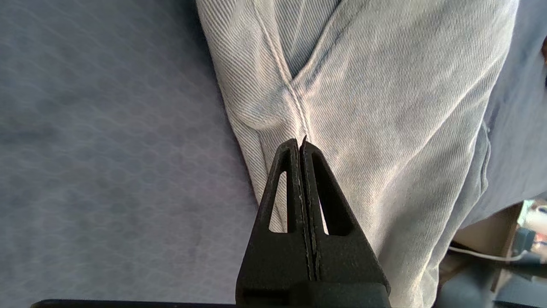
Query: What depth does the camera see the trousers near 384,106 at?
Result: Approximately 6.9 inches.
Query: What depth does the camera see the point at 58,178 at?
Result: Approximately 4.5 inches.
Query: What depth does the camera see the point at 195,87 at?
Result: Approximately 5.2 inches.
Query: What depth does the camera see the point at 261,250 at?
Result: Approximately 3.0 inches.
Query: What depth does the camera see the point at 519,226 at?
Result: Approximately 42.0 inches.
